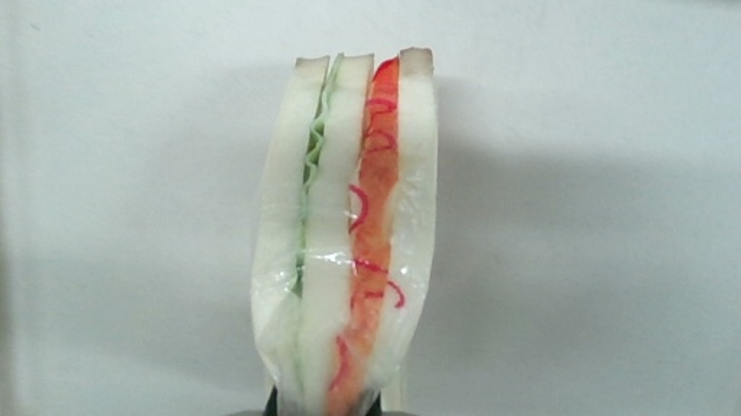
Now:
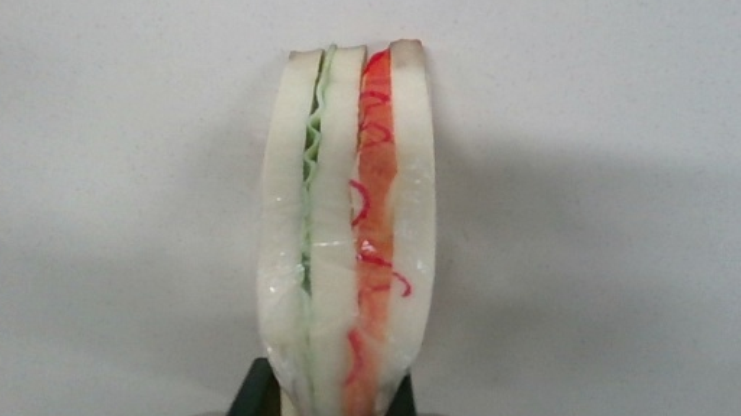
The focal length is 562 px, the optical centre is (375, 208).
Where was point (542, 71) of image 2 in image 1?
[553, 120]
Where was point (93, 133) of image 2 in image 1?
[184, 193]
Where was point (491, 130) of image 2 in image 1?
[514, 170]
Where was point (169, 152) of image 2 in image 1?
[248, 204]
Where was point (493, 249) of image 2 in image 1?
[521, 267]
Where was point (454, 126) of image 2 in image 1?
[483, 169]
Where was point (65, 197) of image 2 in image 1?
[162, 246]
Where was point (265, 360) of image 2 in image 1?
on the gripper
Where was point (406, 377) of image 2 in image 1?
on the gripper
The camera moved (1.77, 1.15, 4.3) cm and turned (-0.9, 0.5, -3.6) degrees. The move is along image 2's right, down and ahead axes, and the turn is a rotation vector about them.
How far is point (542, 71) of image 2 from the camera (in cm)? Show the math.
In image 1: (553, 120)
Lens distortion: small
Without the rotation = (553, 120) rotated by (0.9, -0.5, 3.6) degrees = (553, 122)
Parallax in y = 122 - 71 = 51 px
Pixels from centre = 122 - 208 = -86 px
Depth = (focal length * move down - pixels from centre * move ahead) / parallax = (562 * 1.15 - (-86) * 4.3) / 51 = (646.3 - (-369.8)) / 51 = 1016.1 / 51 = 19.9 cm
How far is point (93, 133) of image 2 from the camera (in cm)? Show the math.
In image 1: (184, 193)
Lens distortion: small
Without the rotation = (184, 193) rotated by (0.9, -0.5, 3.6) degrees = (180, 172)
Parallax in x = 180 - 93 = 87 px
Pixels from centre = 180 - 375 = -195 px
Depth = (focal length * move right - pixels from centre * move ahead) / parallax = (562 * 1.77 - (-195) * 4.3) / 87 = (994.74 - (-838.5)) / 87 = 1833.24 / 87 = 21.1 cm
